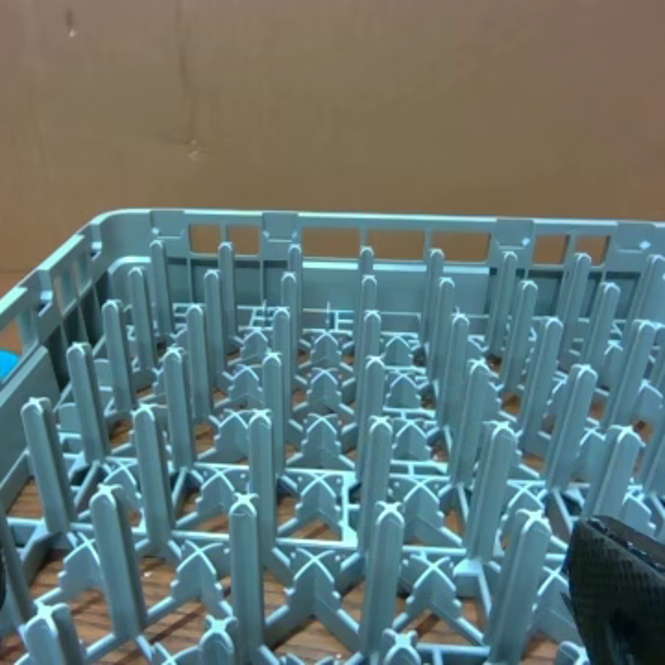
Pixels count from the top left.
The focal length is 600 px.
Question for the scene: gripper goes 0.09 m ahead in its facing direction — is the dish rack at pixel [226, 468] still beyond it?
yes
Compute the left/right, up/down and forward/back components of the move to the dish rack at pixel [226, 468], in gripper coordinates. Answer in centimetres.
left: 3.5, down: 14.7 and forward: 21.2
